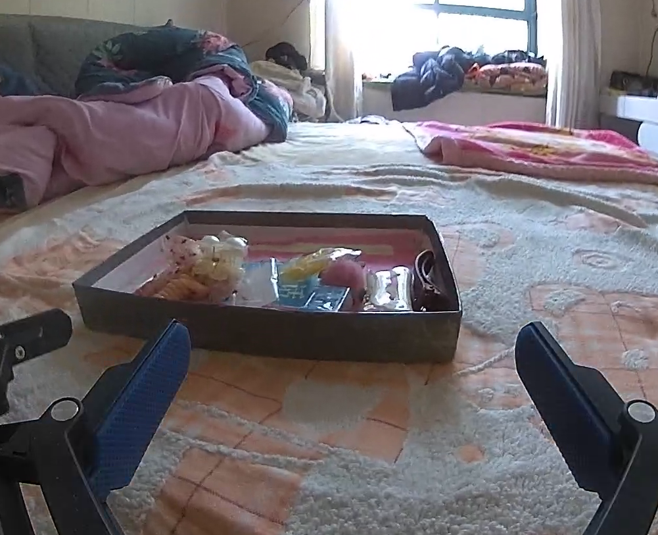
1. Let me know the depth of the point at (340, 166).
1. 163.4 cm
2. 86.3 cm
2
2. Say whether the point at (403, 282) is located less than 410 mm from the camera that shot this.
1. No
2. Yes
2
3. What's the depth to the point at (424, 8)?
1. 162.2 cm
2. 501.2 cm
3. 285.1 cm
3
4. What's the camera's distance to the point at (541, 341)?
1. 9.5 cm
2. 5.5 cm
1
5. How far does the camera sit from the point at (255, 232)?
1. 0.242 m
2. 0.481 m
2
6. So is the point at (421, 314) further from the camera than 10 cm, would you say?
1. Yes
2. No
1
